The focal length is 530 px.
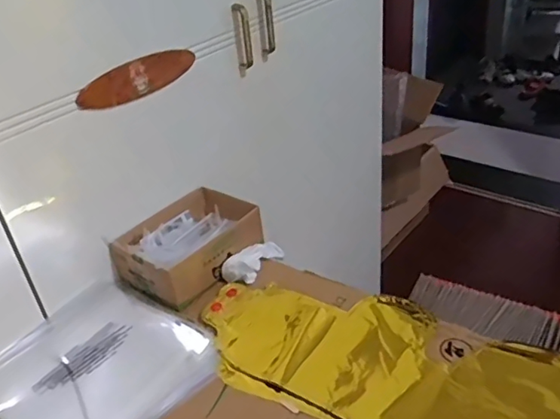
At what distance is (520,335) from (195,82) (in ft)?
3.189

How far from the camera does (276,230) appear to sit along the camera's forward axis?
1.601 meters

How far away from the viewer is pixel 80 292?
73.6 cm

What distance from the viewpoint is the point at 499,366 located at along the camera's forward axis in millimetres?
600

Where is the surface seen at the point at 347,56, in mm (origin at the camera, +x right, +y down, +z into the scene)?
(161, -367, 1241)

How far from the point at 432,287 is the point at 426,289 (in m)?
0.014

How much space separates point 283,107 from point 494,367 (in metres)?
0.938

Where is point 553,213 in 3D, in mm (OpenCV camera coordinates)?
(1139, 14, 2158)

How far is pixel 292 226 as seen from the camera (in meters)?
1.606

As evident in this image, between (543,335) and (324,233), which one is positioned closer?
(543,335)

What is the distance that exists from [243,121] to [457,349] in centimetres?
95.2

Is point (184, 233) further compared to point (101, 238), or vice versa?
point (184, 233)

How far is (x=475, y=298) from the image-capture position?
1048 millimetres

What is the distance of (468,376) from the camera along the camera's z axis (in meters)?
0.587

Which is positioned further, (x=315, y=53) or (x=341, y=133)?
(x=341, y=133)

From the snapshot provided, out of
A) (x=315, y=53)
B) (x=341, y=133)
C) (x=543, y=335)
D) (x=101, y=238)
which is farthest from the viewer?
(x=341, y=133)

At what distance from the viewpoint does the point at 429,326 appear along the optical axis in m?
0.669

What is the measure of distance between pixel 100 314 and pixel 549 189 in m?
2.372

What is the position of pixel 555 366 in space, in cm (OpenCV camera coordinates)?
(31.4, 17.9, 59.6)

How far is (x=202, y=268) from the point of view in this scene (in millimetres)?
739

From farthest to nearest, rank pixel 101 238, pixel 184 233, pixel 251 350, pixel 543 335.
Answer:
pixel 543 335 → pixel 184 233 → pixel 101 238 → pixel 251 350

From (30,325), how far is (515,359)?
59.4cm

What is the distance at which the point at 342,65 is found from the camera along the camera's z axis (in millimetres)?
1269
